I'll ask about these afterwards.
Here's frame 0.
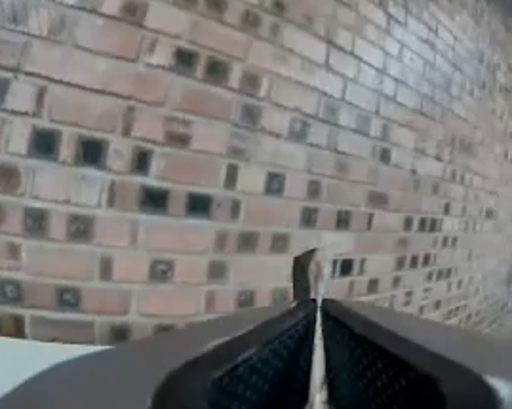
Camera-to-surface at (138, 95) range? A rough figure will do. approximately 0.45 metres
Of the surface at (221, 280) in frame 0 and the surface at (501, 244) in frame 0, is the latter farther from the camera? yes
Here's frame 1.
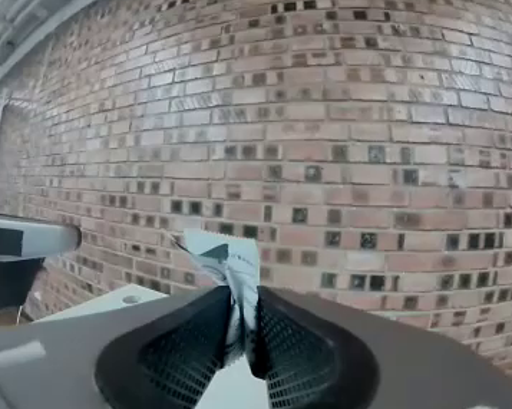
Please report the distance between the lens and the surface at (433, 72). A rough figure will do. approximately 0.49 metres
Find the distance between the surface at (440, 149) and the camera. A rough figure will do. approximately 0.50 metres
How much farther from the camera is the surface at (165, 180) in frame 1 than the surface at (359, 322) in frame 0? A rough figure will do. 0.63 metres
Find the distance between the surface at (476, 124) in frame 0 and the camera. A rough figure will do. approximately 0.89 metres
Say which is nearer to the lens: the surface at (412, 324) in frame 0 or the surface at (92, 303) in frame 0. the surface at (412, 324) in frame 0
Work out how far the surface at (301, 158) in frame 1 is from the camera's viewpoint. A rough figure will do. approximately 0.60 metres
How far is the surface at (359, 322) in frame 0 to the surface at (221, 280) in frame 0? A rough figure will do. approximately 0.50 metres
